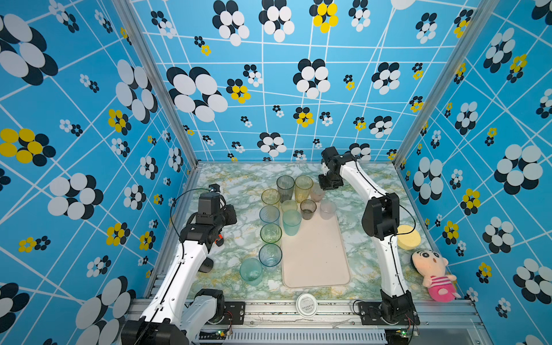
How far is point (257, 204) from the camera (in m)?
1.049
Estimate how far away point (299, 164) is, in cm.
122.5
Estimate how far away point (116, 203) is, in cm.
69.9
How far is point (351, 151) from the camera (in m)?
1.219
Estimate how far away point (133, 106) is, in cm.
77.1
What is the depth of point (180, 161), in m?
1.130
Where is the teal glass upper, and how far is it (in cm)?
(292, 220), 93.9 cm
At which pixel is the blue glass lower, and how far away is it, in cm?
(270, 257), 86.0 cm
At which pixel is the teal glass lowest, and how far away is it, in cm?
(251, 270), 84.3 cm
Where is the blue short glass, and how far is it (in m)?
(268, 214), 0.929 m
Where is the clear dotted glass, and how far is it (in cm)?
(327, 208), 100.9 cm
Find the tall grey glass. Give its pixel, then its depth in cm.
(285, 188), 95.7 cm
